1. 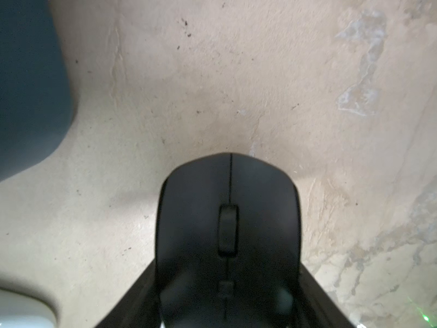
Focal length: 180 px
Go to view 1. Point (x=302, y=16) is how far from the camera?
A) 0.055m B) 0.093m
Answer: B
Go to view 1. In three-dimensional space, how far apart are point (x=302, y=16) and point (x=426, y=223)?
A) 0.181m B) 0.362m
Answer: A
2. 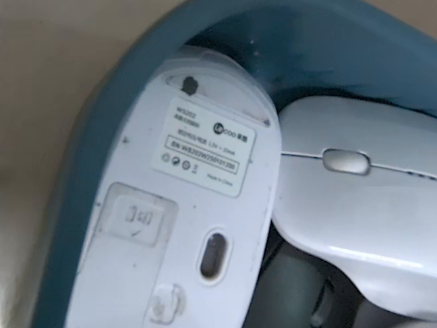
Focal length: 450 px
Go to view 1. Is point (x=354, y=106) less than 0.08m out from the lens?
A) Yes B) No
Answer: B
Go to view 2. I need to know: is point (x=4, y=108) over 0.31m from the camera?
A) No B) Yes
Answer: A
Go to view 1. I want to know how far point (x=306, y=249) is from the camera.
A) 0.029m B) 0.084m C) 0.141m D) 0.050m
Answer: C
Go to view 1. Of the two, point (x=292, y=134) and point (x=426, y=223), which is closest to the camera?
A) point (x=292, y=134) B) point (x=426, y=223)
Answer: A
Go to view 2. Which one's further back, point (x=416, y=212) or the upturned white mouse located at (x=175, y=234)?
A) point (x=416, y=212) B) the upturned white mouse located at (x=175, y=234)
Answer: A
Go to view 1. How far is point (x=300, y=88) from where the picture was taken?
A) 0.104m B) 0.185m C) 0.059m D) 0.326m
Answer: A
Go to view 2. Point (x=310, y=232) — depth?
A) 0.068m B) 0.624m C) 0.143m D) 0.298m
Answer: C
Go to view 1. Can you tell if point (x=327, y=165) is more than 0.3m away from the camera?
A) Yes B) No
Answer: B
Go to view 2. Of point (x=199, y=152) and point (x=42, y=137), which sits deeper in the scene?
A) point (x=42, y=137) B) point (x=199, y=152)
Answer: A
